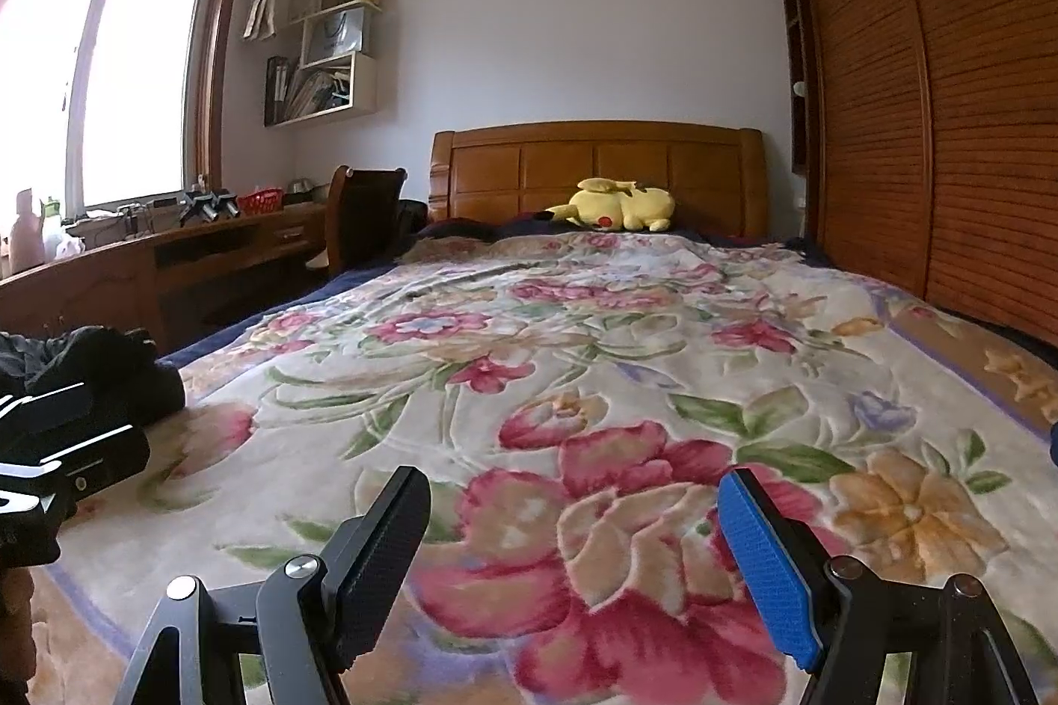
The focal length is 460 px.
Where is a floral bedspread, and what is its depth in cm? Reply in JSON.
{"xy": [575, 652], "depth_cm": 19.2}
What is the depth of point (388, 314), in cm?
81.3
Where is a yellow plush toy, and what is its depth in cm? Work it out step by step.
Location: (604, 202)
Edges: (570, 200), (673, 210)
Apparent size = sqrt((673 - 570)^2 + (210 - 200)^2) = 103 px
Physical size ≈ 38.1 cm
Distance from the camera = focal length * physical size / apparent size = 460 * 38.1 / 103 = 170.2 cm
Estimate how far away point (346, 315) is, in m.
0.824
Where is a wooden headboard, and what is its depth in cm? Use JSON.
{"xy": [496, 176], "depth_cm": 182.4}
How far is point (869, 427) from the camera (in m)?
0.376
